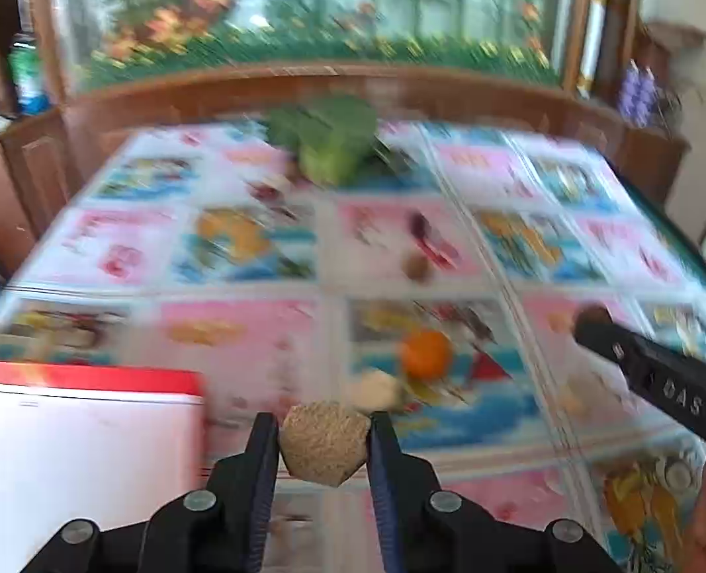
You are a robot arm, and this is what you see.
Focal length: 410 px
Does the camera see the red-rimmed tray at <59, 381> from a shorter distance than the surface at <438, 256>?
Yes.

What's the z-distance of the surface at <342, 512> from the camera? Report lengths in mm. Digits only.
184

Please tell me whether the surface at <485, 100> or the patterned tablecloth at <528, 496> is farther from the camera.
surface at <485, 100>

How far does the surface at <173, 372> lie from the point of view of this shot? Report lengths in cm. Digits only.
20.8

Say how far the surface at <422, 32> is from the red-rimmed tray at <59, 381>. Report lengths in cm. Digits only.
134.8

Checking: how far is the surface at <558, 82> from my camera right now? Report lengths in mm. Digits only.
1211

